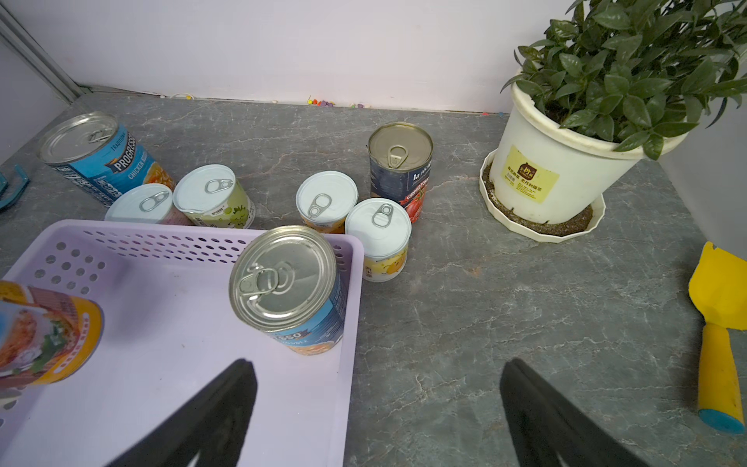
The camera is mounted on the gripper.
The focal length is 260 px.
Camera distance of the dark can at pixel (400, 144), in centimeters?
About 29.8 centimeters from the camera.
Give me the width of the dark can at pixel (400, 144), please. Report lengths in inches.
About 2.7 inches across.
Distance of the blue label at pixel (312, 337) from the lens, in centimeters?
About 22.5 centimeters from the camera.
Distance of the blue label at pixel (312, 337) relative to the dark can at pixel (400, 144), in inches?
About 8.2 inches, straight-line.
